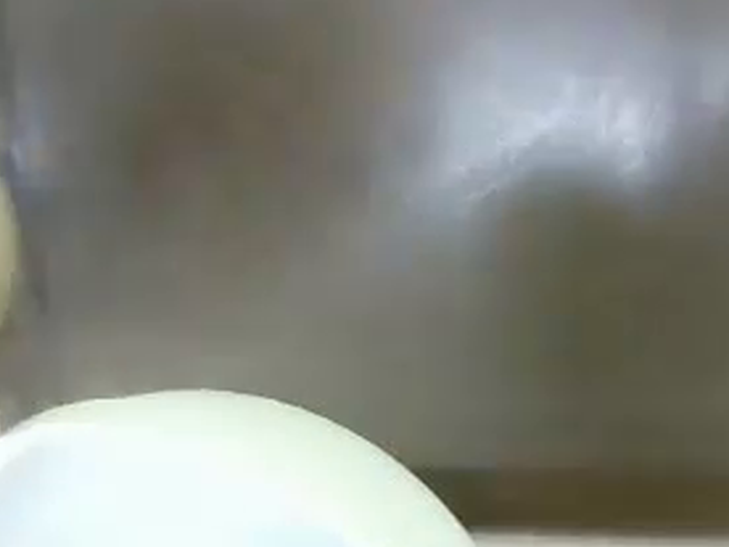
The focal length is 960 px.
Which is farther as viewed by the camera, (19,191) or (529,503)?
(19,191)

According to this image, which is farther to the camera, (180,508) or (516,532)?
(516,532)

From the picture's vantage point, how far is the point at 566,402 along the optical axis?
345 millimetres

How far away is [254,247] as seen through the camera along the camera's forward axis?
1.222 ft

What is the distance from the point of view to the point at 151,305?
0.395 meters

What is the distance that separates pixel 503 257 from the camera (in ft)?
1.117

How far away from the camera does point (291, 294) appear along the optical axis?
1.221ft

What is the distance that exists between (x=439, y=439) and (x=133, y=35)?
0.657 ft

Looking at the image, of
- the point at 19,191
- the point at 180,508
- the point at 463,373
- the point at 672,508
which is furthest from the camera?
the point at 19,191

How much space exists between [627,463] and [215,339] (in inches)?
6.74

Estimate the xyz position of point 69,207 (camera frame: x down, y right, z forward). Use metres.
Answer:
(-0.030, -0.125, 0.397)

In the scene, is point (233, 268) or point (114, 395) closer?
point (233, 268)

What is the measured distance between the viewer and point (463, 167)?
13.24 inches

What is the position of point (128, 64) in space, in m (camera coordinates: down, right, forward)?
(-0.084, -0.095, 0.371)

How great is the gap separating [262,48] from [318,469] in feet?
0.827

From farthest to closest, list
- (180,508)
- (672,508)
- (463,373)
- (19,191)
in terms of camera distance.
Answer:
(19,191) → (463,373) → (672,508) → (180,508)

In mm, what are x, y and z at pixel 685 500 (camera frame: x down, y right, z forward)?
(81, 116, 328)

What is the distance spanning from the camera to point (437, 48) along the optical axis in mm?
329

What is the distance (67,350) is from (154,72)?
13.0 cm

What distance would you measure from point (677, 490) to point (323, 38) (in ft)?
0.688

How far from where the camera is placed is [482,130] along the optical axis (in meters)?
0.331

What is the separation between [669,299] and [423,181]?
97 mm

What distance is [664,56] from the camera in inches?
11.97
